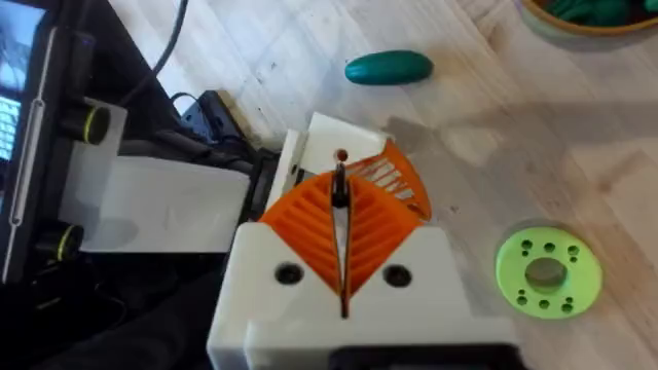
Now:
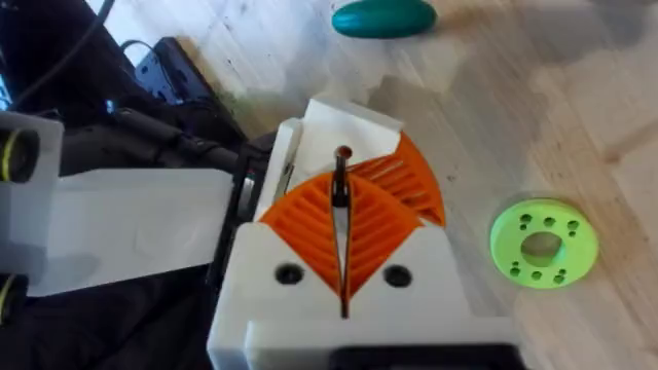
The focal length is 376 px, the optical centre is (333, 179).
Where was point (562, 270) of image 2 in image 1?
[569, 298]
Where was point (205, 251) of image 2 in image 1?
[222, 239]
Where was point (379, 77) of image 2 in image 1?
[386, 118]
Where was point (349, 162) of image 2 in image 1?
[346, 164]
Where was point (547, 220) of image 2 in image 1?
[547, 246]
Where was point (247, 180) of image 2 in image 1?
[260, 179]
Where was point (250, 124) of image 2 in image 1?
hidden
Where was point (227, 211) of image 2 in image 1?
[244, 203]
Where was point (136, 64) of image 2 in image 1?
[182, 113]
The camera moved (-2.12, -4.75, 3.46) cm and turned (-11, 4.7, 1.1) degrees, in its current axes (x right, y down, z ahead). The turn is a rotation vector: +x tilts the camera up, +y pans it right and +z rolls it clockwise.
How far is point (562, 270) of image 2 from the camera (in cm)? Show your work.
Same point in image 1: (569, 298)
Lens distortion: small
Without the rotation = (569, 298) rotated by (11, -4.7, -1.1) degrees = (521, 215)
Parallax in y = 215 − 270 = -55 px
Pixels from centre = 215 − 179 = 36 px
Depth = (focal length × move down − pixels from centre × move ahead) ÷ parallax = (376 × (-4.75) − 36 × 3.46) ÷ (-55) = (-1786 − 124.56) ÷ (-55) = -1910.56 ÷ (-55) = 34.7 cm
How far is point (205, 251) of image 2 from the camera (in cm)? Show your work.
Same point in image 1: (222, 239)
Lens distortion: small
Without the rotation = (222, 239) rotated by (11, -4.7, -1.1) degrees = (190, 169)
Parallax in y = 169 − 251 = -82 px
Pixels from centre = 169 − 179 = -10 px
Depth = (focal length × move down − pixels from centre × move ahead) ÷ parallax = (376 × (-4.75) − (-10) × 3.46) ÷ (-82) = (-1786 − (-34.6)) ÷ (-82) = -1751.4 ÷ (-82) = 21.4 cm
